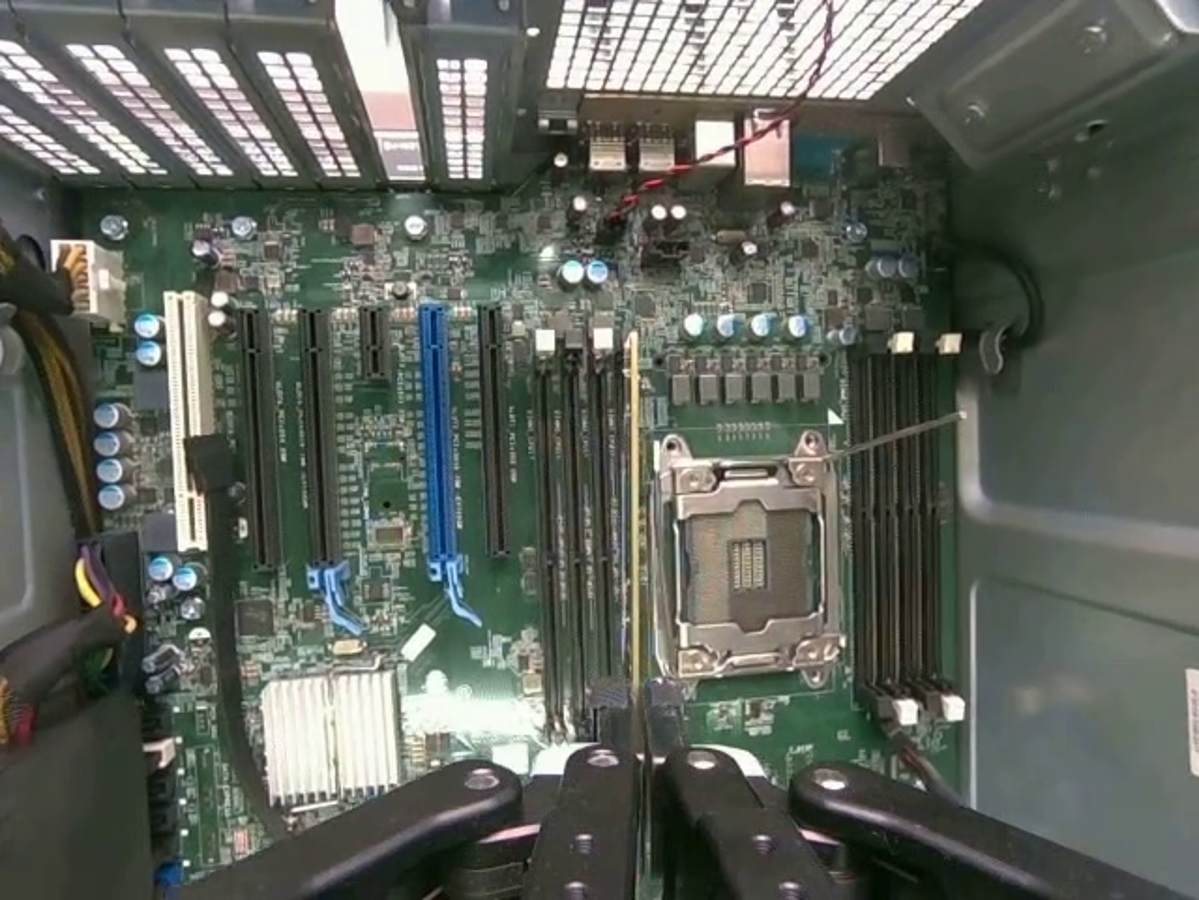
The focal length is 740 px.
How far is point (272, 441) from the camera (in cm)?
25.8
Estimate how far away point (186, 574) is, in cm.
24.9
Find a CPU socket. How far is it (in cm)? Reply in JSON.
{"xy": [742, 529], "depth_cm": 28.5}
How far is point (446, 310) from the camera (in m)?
0.267
